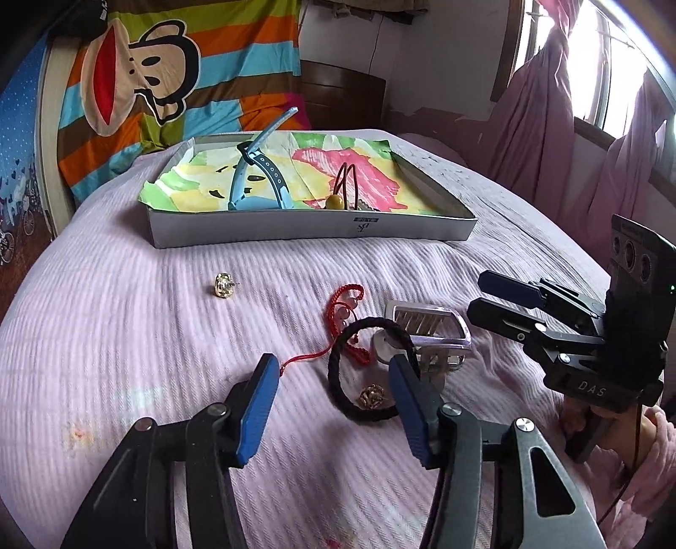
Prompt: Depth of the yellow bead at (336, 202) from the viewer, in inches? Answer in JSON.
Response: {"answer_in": 9.3}

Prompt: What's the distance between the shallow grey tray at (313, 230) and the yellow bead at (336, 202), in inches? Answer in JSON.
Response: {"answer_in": 1.9}

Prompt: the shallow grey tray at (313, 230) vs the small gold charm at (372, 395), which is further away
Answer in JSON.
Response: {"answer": "shallow grey tray"}

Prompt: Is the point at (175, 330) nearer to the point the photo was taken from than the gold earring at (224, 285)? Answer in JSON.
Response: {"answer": true}

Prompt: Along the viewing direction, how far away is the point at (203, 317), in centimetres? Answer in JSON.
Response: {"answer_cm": 13.2}

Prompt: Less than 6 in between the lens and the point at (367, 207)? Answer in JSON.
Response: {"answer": false}

